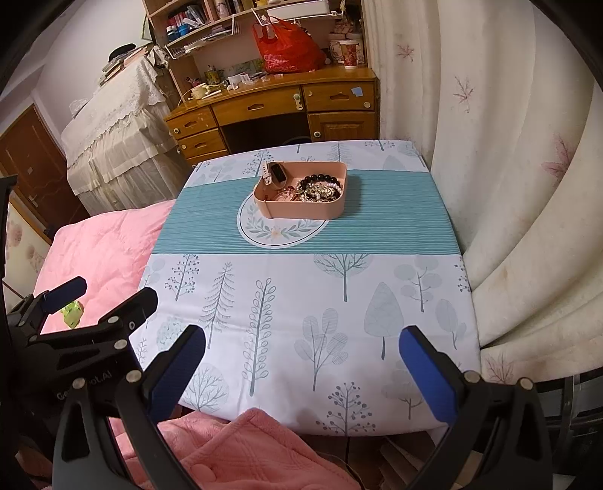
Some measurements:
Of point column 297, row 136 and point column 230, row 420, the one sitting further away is point column 297, row 136.
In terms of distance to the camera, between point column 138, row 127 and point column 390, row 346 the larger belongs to point column 138, row 127.
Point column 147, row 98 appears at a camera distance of 93 centimeters.
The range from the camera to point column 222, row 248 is 44 centimeters.
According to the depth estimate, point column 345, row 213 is 43 centimeters from the camera.
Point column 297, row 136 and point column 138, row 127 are 107 centimeters apart.
